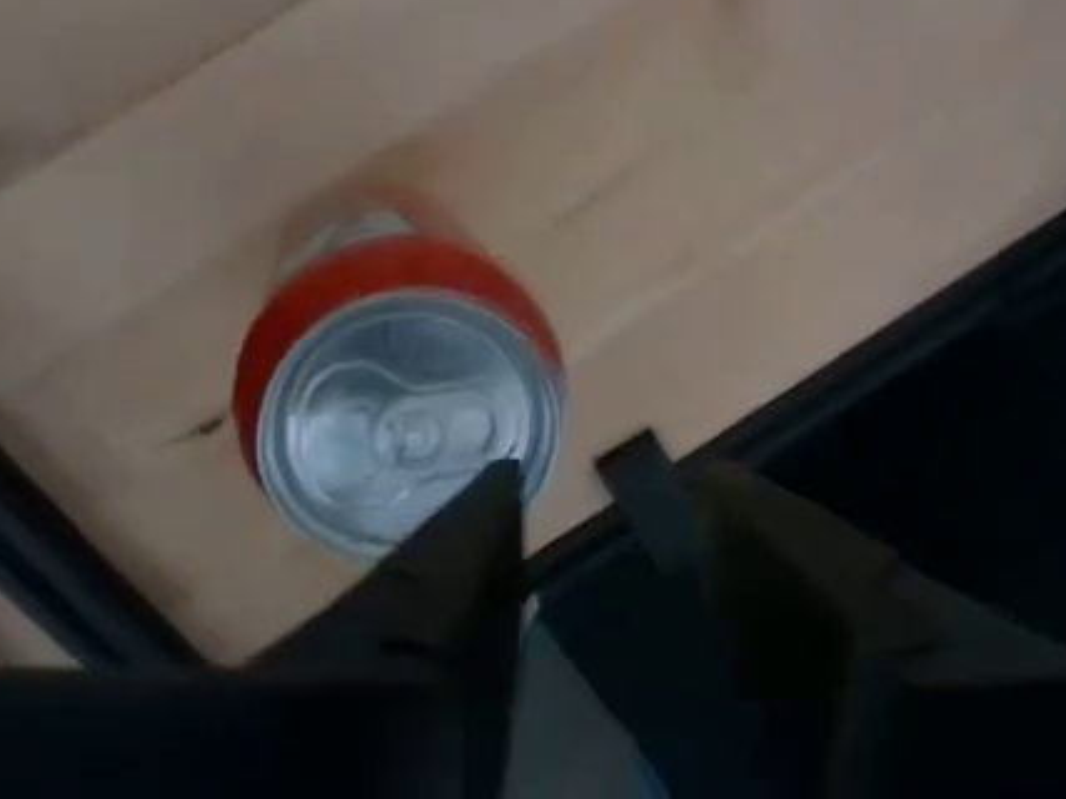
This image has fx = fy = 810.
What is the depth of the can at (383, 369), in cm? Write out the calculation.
True size ~ 5.8 cm
Edge pixels: (238, 421), (544, 312)
Size in pixels = sqrt((544 - 238)**2 + (421 - 312)**2) = 325 px
Distance from the camera = focal length * true size / size in pixels = 810 * 5.8 / 325 = 14.5 cm
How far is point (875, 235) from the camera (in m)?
0.295
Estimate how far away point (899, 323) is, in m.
0.309
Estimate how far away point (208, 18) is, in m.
0.226
